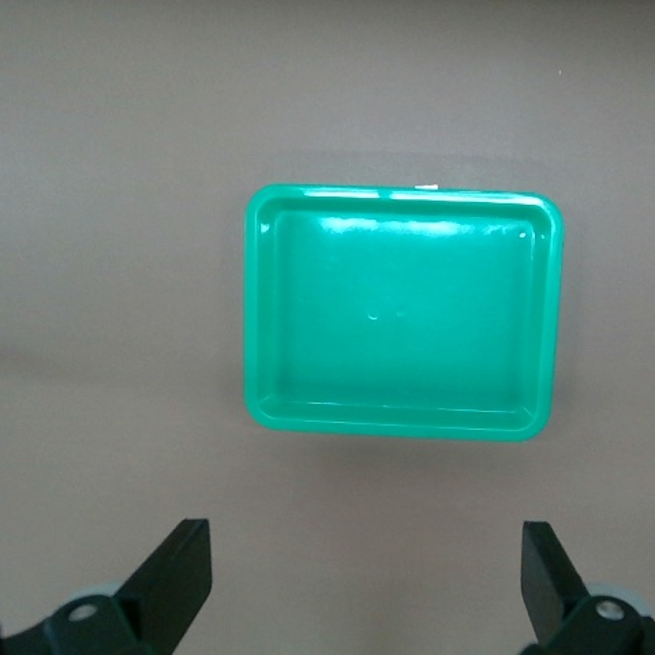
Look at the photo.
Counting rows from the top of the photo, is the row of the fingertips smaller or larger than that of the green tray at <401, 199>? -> Larger
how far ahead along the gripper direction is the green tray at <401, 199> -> ~404 millimetres
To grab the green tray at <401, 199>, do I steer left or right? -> Right
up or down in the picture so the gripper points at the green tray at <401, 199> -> Up
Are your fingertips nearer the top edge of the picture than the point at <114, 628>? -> Yes
